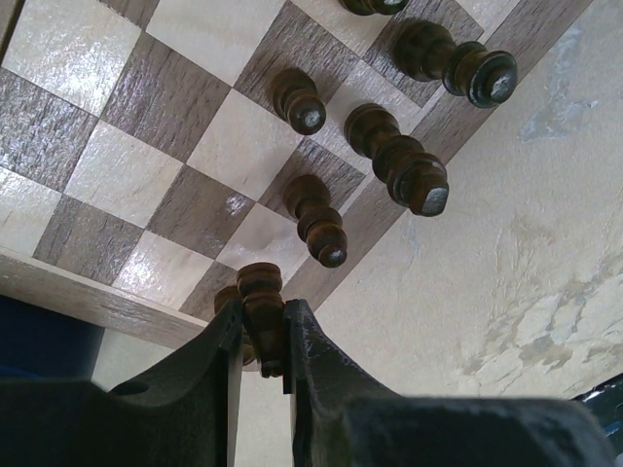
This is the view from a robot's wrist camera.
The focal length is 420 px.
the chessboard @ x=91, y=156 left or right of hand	left
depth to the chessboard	14 centimetres
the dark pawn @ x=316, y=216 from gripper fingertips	4 centimetres
